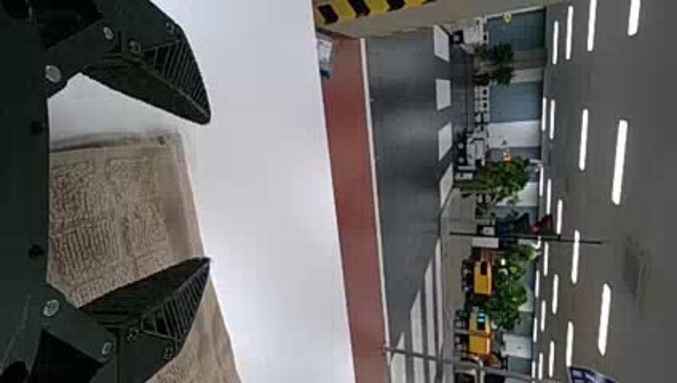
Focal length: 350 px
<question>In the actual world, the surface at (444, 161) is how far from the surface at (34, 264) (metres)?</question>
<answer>7.42</answer>
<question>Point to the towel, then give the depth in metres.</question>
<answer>(112, 216), 0.18 m</answer>
